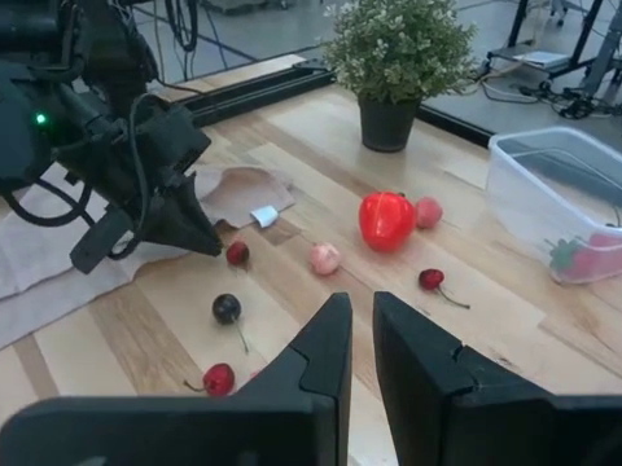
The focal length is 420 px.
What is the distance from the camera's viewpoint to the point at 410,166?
0.563 m

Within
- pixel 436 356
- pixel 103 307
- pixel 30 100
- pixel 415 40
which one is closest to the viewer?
pixel 436 356

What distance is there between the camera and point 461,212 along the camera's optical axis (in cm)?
48.5

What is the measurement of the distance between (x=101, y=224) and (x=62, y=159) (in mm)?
60

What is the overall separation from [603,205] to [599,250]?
0.126 meters

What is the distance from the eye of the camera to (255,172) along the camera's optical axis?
0.523m

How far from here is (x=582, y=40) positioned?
10.468 feet

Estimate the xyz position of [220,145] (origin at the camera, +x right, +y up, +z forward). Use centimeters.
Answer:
(-12.8, 12.5, 60.4)

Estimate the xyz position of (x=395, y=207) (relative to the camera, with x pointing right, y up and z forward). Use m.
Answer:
(0.084, 0.025, 0.413)

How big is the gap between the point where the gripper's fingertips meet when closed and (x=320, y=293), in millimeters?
285

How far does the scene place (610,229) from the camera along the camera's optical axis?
335mm

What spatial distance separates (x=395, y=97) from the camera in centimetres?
50.1

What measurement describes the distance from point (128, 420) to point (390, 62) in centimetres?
49.0

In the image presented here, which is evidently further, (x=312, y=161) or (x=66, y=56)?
(x=312, y=161)

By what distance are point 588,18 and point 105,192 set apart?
400.5 cm

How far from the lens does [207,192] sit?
0.481 m

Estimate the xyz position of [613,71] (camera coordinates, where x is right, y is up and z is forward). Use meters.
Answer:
(2.156, 1.149, 2.911)

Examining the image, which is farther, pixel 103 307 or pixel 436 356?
pixel 103 307

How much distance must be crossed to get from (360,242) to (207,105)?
0.381 metres

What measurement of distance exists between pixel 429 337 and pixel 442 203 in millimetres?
446

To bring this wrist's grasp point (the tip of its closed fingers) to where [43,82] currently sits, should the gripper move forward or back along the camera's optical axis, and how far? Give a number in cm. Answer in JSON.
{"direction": "forward", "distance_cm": 17.6}

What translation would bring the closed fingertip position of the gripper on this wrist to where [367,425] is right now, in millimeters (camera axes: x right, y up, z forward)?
(27, -118, 187)

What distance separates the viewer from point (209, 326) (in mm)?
362

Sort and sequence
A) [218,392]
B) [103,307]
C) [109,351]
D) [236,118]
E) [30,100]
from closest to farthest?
[30,100] < [218,392] < [109,351] < [103,307] < [236,118]

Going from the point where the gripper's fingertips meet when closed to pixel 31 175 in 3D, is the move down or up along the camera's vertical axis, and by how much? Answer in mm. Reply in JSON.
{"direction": "up", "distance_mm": 56}

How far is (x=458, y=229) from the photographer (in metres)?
0.460

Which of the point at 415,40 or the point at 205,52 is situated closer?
the point at 415,40
